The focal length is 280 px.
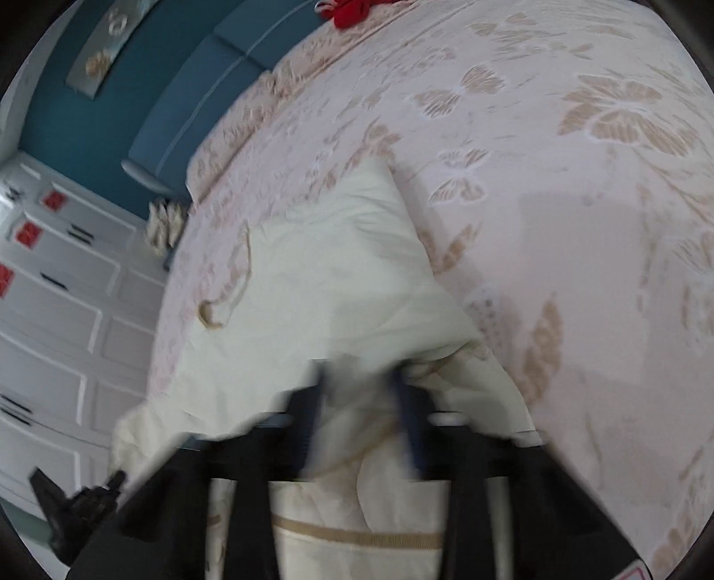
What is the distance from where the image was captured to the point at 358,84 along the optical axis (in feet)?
1.481

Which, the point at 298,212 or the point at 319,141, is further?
the point at 319,141

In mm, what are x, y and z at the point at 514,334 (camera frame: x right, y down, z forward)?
(86, 19, 135)

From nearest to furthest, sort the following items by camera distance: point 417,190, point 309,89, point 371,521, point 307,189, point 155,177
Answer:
point 371,521 → point 417,190 → point 307,189 → point 309,89 → point 155,177

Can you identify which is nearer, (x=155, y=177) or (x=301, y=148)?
(x=301, y=148)

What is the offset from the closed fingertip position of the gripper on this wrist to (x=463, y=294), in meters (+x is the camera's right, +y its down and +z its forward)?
(0.064, -0.040, 0.035)

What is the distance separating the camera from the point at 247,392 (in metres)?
0.237

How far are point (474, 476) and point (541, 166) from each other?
20.2cm

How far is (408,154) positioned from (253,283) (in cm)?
21.7

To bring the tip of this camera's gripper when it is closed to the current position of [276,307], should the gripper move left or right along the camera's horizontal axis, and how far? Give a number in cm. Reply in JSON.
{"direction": "left", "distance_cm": 7.6}

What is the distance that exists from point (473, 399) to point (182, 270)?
3.119ft

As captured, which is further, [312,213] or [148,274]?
[148,274]

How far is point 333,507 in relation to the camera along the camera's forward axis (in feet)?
0.429

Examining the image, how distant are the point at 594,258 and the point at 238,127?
1275mm

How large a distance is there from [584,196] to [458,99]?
0.647 ft

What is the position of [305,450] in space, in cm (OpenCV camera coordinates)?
(-1.5, 4.1, 6.7)

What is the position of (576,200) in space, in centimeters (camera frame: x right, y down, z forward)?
(14.0, -6.4, 12.9)

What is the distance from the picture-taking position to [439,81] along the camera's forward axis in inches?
10.86

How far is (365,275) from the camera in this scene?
16.0 centimetres

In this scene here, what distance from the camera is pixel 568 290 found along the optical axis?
0.395ft

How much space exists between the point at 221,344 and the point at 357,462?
0.253 metres

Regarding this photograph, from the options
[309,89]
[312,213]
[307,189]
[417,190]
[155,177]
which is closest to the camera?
[417,190]

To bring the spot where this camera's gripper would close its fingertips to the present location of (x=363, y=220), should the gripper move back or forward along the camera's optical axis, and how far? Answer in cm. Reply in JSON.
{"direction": "forward", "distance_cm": 6.5}

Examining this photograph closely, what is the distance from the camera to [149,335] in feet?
4.163

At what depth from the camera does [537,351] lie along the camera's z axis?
12.3 cm

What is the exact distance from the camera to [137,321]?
4.064 feet

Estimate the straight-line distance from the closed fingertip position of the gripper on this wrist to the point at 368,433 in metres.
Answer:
0.032
